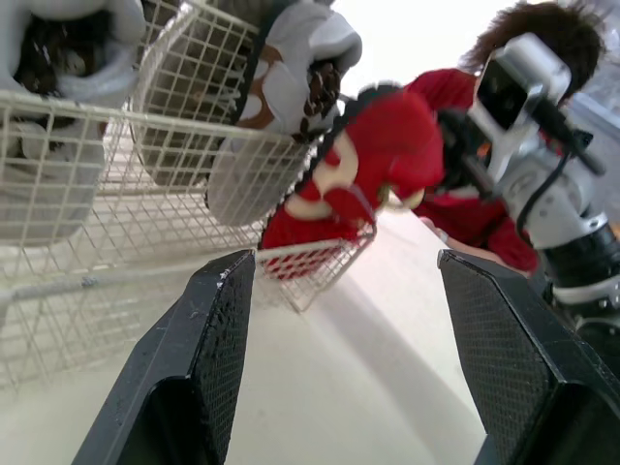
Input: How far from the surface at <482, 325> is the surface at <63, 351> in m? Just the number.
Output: 0.225
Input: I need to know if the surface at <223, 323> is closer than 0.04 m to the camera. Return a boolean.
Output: False
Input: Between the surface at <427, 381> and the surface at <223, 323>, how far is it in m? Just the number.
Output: 0.360
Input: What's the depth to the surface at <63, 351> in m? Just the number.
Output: 0.212
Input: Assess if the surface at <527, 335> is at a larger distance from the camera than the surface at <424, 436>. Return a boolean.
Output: False
